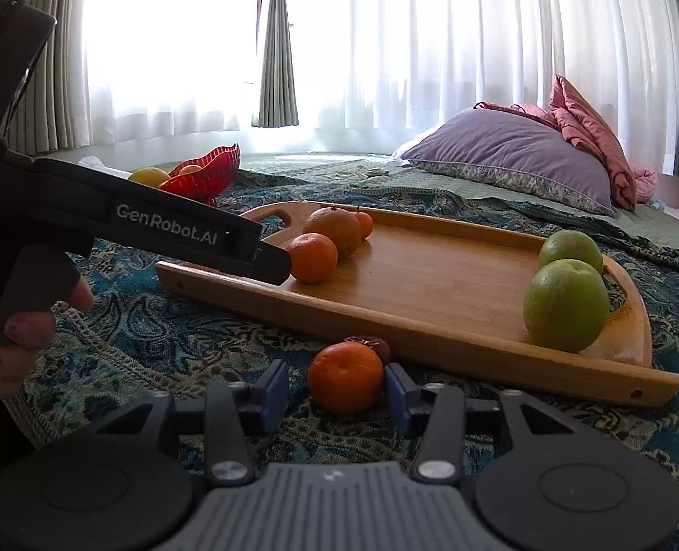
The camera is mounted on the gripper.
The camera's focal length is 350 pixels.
From where the picture was taken, point (485, 287) is about 27.3 cm away.
Point (153, 42) lies at roughly 108.2 cm from the camera.
Of point (498, 501) and point (248, 6), the camera is farther from point (248, 6).
Checking point (257, 411) against point (555, 263), the farther from the camera turns out to be point (555, 263).
Point (485, 287) lies at a distance from point (498, 501) of about 24.7 cm.
